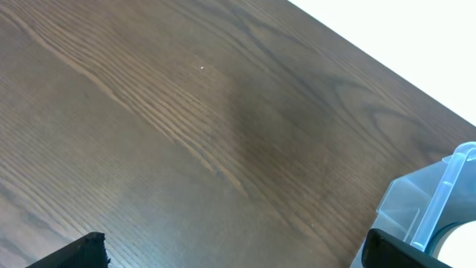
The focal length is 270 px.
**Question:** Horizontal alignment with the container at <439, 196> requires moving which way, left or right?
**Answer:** Right.

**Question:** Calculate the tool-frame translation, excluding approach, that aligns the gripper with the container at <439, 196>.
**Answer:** Right: 22.9 cm; down: 10.0 cm.

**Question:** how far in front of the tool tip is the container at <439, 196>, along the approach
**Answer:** Approximately 16.7 cm.

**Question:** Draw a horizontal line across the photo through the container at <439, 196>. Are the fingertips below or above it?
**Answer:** Below.

